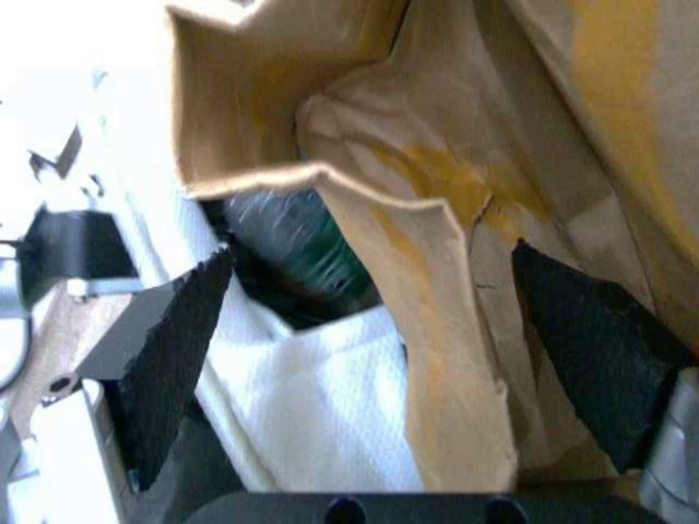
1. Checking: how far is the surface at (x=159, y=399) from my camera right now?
roughly 7.9 centimetres
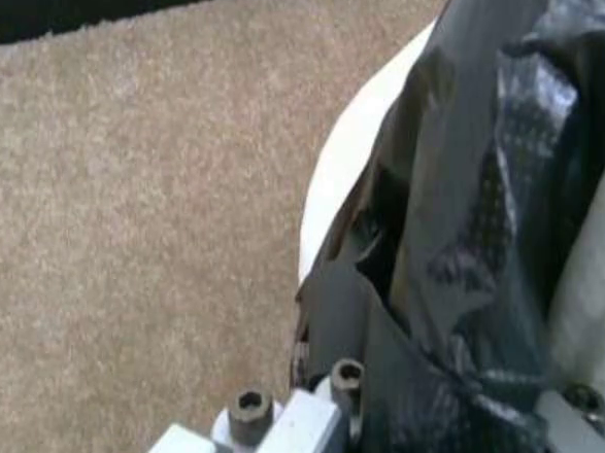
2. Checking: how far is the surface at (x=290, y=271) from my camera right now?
roughly 44.8 centimetres
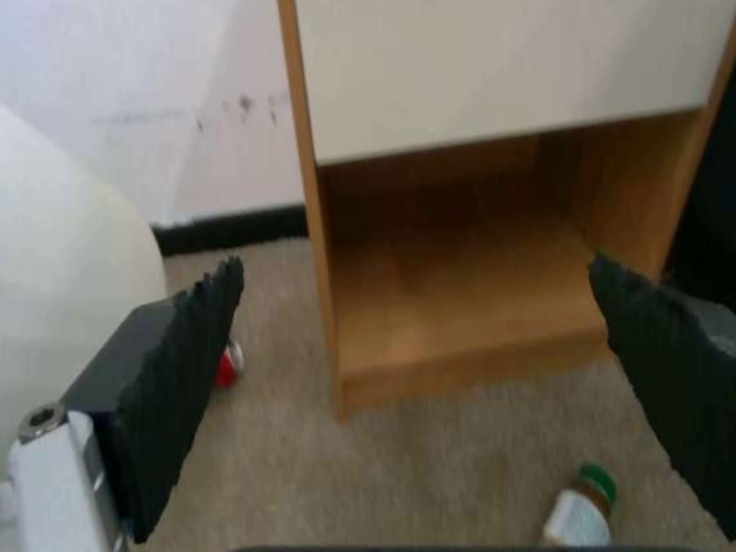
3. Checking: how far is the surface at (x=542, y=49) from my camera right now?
roughly 34.4 centimetres
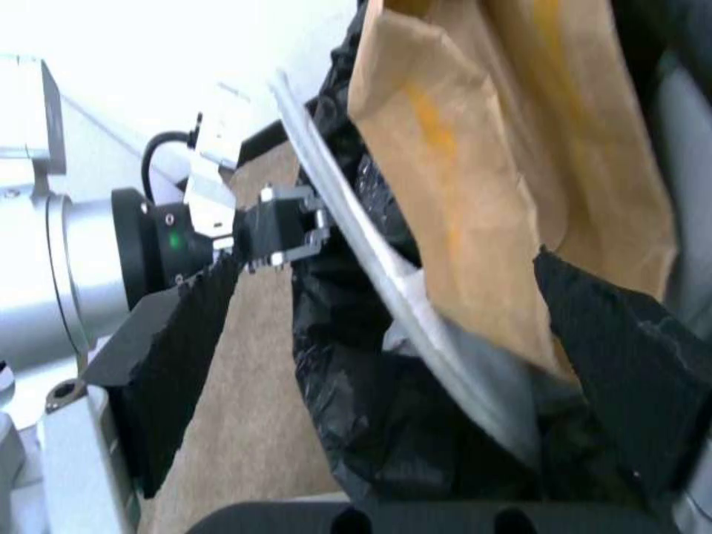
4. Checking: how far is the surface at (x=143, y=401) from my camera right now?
roughly 7.1 centimetres
